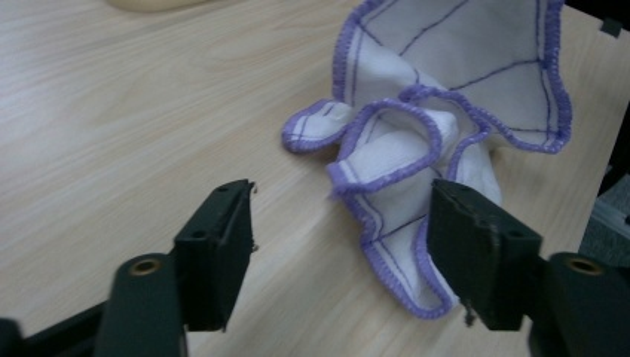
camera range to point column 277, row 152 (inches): 7.4
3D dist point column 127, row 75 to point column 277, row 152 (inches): 4.5
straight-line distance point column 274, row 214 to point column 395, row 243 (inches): 2.4
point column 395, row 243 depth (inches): 6.1
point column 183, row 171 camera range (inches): 6.7
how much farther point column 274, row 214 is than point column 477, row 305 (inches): 3.5
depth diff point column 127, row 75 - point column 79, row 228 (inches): 2.6
